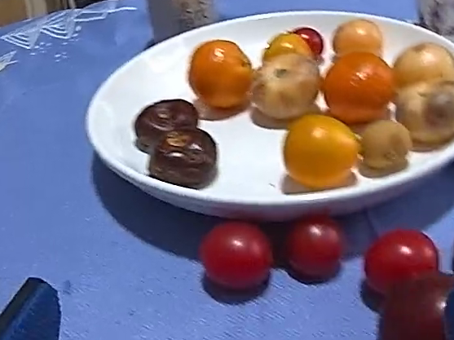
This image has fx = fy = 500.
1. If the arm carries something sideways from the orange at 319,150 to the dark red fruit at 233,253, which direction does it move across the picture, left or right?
left
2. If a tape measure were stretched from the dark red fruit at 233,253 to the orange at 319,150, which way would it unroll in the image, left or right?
right
